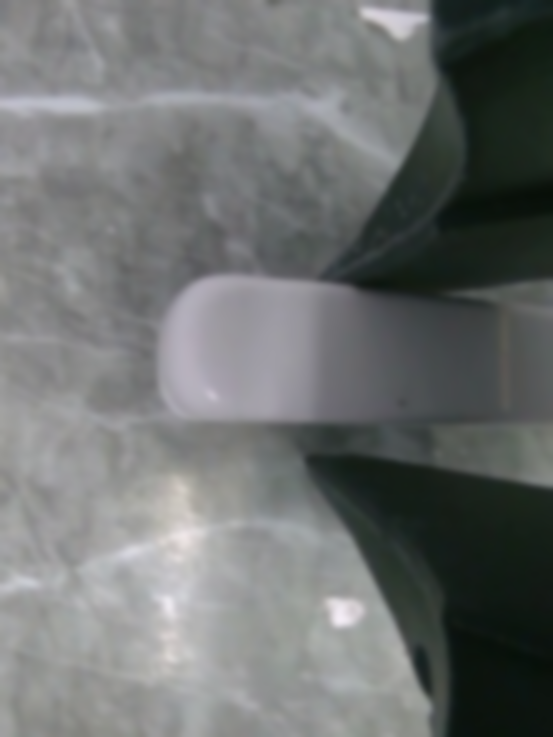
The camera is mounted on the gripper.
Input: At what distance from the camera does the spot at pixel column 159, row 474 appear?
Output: Approximately 15.2 cm.
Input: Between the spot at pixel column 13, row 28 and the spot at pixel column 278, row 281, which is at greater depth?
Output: The spot at pixel column 13, row 28.
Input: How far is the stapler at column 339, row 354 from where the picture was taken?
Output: Approximately 11.2 cm.
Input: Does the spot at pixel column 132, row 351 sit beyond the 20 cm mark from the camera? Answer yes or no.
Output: No.
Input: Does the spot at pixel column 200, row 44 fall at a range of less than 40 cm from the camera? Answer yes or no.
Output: Yes.
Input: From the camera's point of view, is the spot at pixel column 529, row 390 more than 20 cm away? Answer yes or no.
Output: No.
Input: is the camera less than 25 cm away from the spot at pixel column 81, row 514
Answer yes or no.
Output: Yes.
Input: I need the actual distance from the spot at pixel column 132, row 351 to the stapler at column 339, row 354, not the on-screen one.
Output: Approximately 6.7 cm.
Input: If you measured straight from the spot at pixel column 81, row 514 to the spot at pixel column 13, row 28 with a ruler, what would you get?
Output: Approximately 13.9 cm.
